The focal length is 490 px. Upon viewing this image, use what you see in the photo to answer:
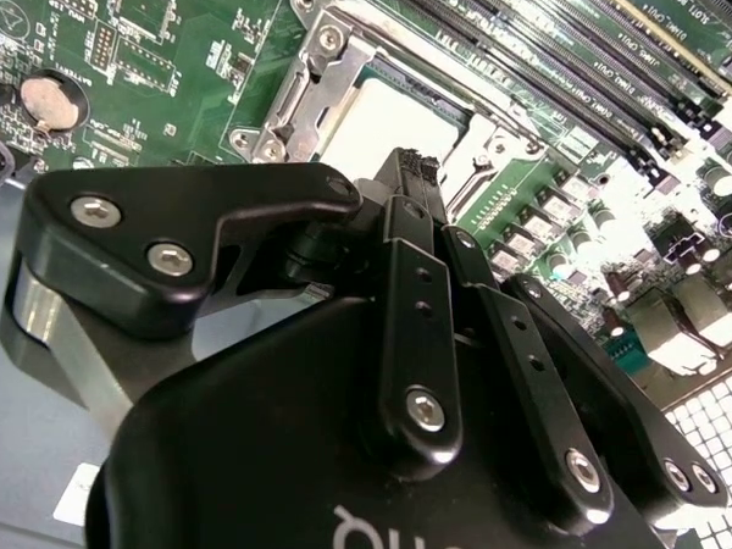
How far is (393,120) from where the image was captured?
6.71 inches

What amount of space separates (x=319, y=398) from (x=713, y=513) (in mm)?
77

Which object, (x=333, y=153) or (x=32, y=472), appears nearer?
(x=32, y=472)

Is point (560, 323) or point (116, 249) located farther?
point (560, 323)

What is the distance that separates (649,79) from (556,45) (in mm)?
35

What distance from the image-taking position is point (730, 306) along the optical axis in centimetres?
19.2

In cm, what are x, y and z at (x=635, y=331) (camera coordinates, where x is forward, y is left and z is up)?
(23.4, -13.1, -2.8)

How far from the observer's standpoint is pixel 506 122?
17.4 cm

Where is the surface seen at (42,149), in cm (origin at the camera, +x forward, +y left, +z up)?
(19.8, 13.3, 5.2)

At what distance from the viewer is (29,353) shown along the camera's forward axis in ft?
0.270

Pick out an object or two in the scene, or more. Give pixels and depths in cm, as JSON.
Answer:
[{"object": "cpu", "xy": [380, 116], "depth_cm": 17.0}]

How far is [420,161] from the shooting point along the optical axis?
0.164 meters

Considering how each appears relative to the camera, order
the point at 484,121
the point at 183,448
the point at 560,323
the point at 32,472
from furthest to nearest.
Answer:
the point at 484,121, the point at 32,472, the point at 560,323, the point at 183,448

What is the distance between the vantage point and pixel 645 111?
6.49 inches

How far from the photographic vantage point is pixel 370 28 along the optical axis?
0.514ft

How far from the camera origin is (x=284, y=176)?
0.108 metres

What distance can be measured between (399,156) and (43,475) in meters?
0.145

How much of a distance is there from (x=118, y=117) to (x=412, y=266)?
0.149 metres
